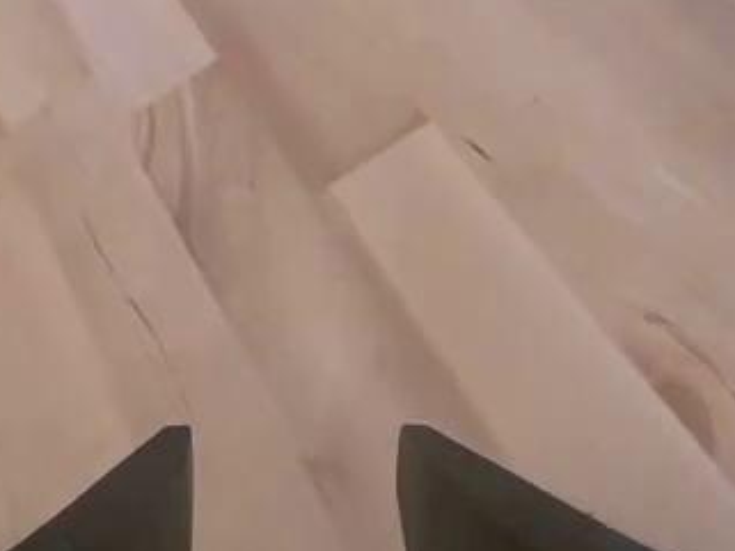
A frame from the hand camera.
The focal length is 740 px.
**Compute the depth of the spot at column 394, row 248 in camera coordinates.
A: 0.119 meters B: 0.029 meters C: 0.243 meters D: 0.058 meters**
C

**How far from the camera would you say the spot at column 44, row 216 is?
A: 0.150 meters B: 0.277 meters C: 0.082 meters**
B

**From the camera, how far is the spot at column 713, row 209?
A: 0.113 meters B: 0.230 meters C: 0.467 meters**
B

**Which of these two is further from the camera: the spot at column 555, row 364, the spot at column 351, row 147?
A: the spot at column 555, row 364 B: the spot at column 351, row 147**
B

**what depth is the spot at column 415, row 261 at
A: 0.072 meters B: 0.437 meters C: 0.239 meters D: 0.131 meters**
C

